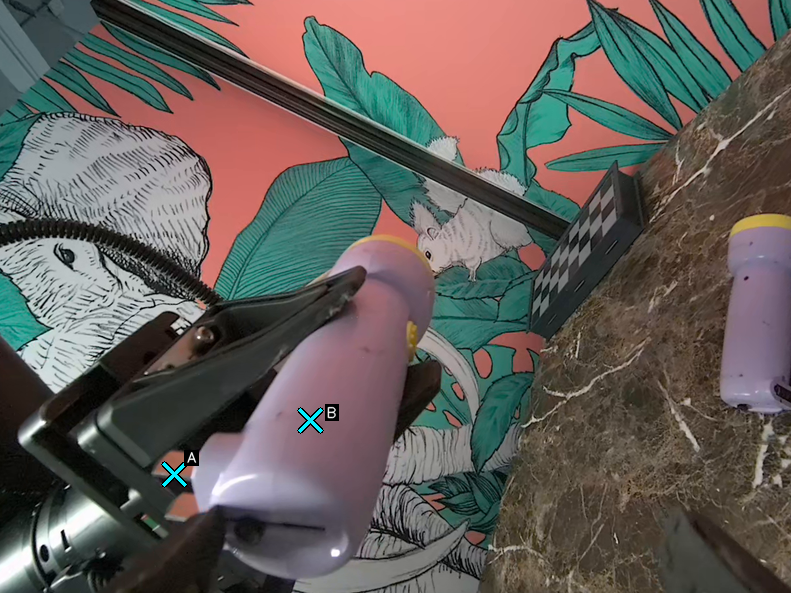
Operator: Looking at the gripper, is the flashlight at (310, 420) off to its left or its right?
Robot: left
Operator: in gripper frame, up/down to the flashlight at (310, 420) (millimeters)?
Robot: up: 15 millimeters
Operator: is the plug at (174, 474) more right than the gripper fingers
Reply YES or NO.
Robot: NO
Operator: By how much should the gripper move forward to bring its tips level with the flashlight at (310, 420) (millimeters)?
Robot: 15 millimeters
